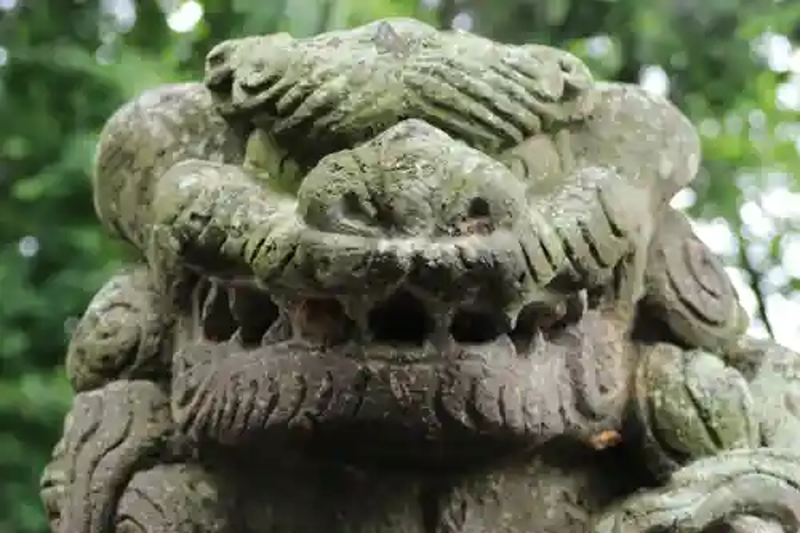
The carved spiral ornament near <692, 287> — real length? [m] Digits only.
0.09
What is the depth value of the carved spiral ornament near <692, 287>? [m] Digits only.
1.28
